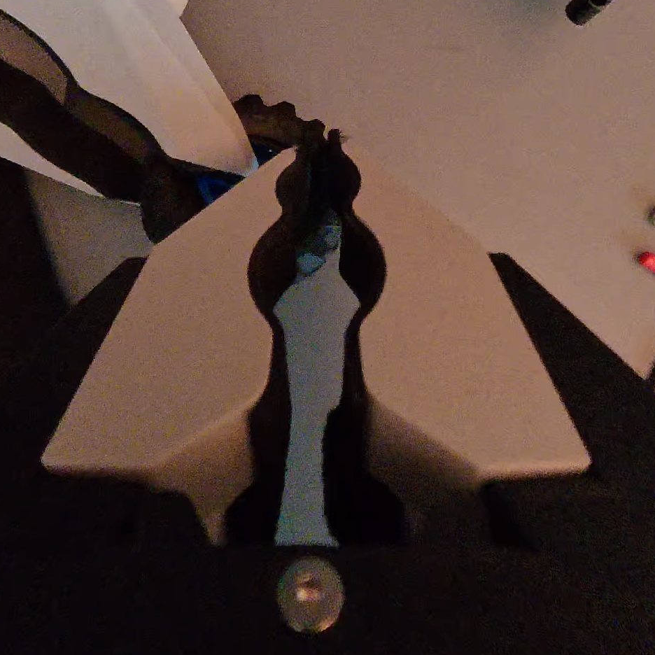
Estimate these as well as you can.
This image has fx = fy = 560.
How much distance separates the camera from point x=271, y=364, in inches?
3.1 in
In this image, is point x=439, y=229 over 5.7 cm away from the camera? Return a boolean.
true
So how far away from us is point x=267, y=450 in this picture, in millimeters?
80 mm
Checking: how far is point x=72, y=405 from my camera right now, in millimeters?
73 mm
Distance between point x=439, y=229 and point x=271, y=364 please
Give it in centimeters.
4.2 cm
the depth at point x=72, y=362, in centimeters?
7.7 cm
